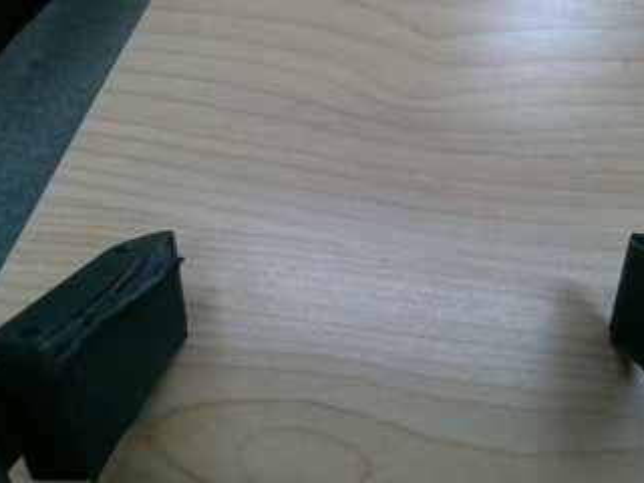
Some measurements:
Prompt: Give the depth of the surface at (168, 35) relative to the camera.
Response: Seen from the camera, the surface at (168, 35) lies at a depth of 13.5 centimetres.

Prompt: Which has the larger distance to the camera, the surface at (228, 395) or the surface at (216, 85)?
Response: For the surface at (228, 395) versus the surface at (216, 85), the deeper object is the surface at (216, 85).

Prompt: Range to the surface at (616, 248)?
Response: From the viewpoint of this photo, the surface at (616, 248) is 9.7 centimetres away.

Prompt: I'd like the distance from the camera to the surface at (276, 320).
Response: The camera sees the surface at (276, 320) at a depth of 9.5 centimetres.

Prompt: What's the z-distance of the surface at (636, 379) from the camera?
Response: The picture puts the surface at (636, 379) at a depth of 8.4 centimetres.

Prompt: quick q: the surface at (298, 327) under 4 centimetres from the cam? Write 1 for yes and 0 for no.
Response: 0

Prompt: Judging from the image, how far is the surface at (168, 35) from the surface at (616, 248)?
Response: Measured in 3D, the distance from the surface at (168, 35) to the surface at (616, 248) is 13.7 centimetres.

